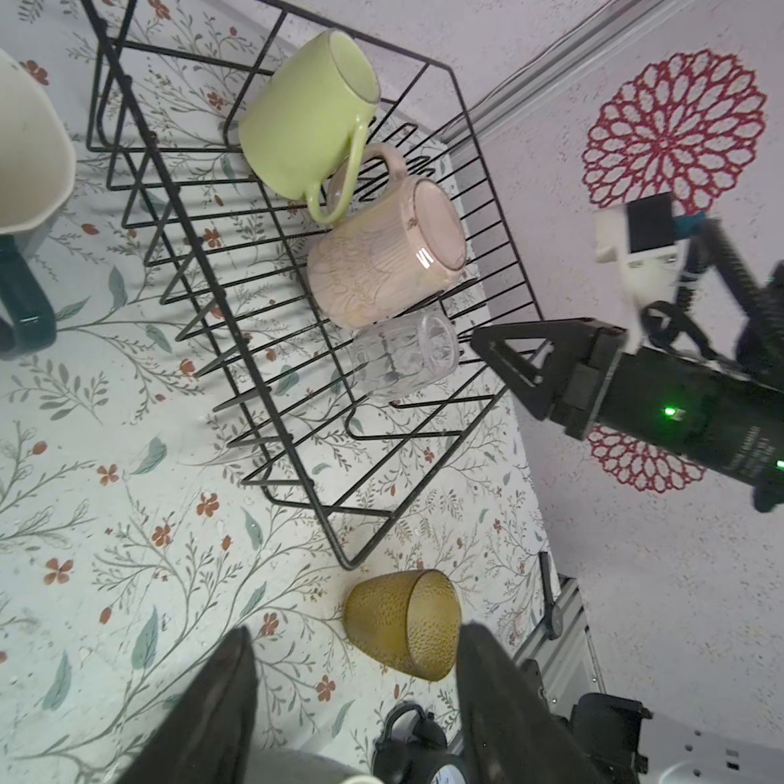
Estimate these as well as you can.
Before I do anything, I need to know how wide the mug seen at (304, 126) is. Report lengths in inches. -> About 3.5 inches
